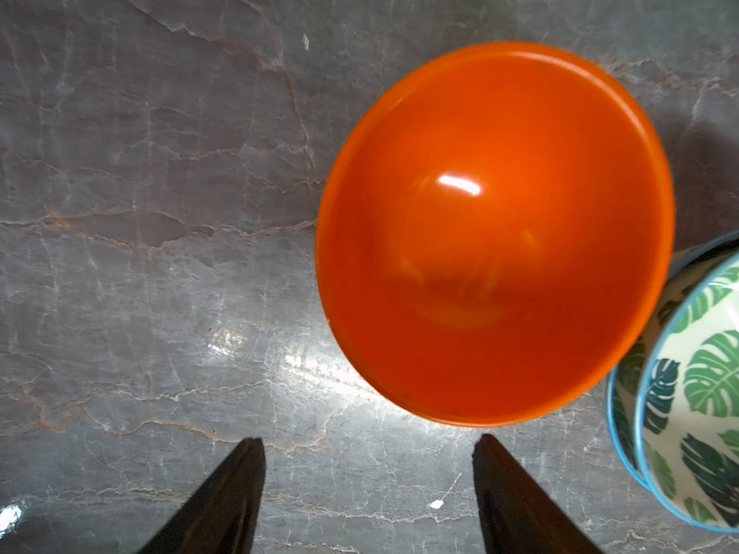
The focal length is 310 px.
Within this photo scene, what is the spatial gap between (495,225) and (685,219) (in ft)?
0.440

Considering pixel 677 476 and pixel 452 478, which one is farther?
pixel 452 478

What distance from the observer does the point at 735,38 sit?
6.26 inches

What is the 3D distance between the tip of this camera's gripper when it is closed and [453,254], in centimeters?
7.9

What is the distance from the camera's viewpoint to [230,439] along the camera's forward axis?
176mm

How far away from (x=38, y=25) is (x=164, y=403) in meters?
0.172

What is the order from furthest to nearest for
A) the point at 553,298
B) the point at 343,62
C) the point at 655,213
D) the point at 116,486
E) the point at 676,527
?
the point at 676,527 > the point at 116,486 > the point at 343,62 > the point at 553,298 > the point at 655,213

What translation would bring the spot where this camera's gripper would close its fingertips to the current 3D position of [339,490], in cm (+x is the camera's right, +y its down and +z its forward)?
(-1.8, 7.0, 9.3)

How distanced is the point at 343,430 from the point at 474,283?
4.36 inches

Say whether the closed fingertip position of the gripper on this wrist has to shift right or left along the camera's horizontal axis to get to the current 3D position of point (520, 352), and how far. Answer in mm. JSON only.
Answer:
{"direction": "right", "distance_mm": 59}

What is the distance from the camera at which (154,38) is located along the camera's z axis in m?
0.136

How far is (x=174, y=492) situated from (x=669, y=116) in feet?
1.094

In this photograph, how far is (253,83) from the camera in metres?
0.143

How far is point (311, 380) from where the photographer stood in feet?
0.569

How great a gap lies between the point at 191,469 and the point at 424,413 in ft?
0.500

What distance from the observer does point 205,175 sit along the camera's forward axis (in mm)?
149

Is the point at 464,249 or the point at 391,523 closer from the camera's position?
the point at 464,249

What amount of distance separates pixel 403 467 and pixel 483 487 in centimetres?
11.6

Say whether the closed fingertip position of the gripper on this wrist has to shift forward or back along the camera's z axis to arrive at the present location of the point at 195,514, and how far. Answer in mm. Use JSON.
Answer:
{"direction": "back", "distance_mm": 30}

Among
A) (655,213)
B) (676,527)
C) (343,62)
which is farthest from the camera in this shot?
(676,527)

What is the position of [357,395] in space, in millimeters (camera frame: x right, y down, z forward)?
(-7, 63, 178)

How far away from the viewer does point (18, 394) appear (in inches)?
6.29

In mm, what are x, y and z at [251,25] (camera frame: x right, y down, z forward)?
(-53, -106, 139)

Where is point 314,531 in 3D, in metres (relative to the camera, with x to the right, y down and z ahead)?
(-0.034, 0.147, 0.192)

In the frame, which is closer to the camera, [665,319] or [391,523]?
[665,319]

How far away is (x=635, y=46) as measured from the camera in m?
0.155

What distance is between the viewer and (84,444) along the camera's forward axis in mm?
168
